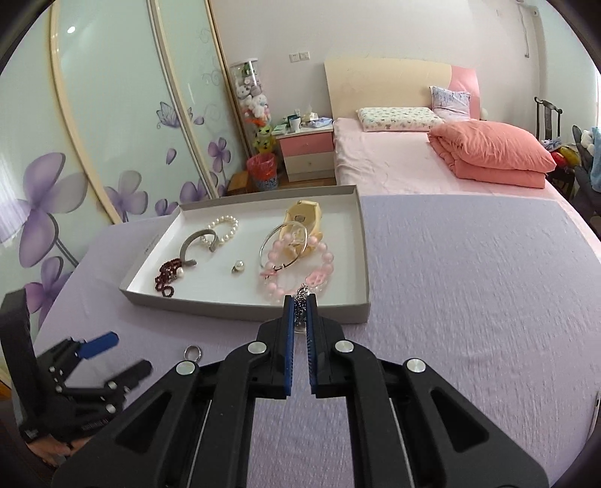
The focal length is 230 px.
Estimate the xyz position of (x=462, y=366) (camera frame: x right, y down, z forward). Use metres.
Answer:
(0.146, 0.110, 0.147)

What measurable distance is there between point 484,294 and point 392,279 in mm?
114

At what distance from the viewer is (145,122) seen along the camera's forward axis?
0.915 m

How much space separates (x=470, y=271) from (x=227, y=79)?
229.3cm

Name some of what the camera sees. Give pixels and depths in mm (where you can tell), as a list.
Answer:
- grey tray (244, 310): 211 mm
- pink bead bracelet (296, 270)
- thin silver bangle (283, 244)
- cream watch (304, 218)
- small pearl earring (238, 265): 282 mm

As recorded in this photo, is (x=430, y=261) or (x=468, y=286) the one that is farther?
(x=430, y=261)

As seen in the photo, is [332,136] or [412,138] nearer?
[412,138]

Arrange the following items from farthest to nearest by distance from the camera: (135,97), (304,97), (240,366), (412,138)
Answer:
(304,97), (412,138), (135,97), (240,366)

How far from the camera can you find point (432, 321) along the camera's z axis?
0.623 ft

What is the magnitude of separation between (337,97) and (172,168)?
1454mm

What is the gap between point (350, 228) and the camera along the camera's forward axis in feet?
1.013

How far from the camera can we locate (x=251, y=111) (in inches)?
69.02

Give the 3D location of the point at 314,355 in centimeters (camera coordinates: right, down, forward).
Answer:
(0.6, 4.2, 7.9)

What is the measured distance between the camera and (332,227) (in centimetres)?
31.7

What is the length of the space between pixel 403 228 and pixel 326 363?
0.868ft

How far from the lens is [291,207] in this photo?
1.018 ft

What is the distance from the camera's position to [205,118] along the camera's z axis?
1443 millimetres

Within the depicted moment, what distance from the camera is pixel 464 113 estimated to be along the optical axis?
1.420 meters
